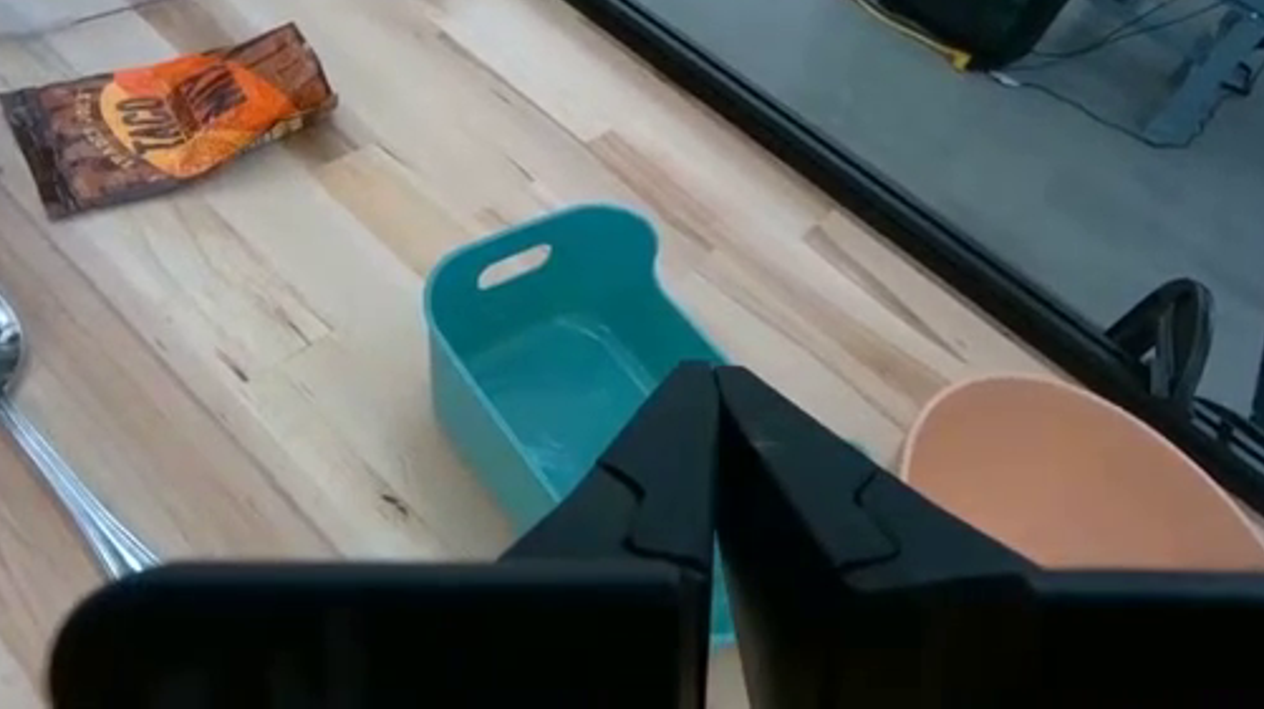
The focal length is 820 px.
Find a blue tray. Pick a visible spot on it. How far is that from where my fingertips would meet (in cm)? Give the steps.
Where the fingertips would meet: pixel (718, 398), depth ≈ 10.9 cm
Blue tray: pixel (563, 339), depth ≈ 34.5 cm
Ahead = object depth − fingertip depth = 34.5 − 10.9 = 23.6 cm
Right of the fingertips ≈ -4.2 cm
Down from the fingertips ≈ 1.5 cm
Total distance = √(ahead² + right² + down²) = √(23.6² + (-4.2)² + 1.5²) = 24.0 cm
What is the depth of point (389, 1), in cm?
48.0
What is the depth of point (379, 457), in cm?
29.1
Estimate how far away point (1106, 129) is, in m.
2.783
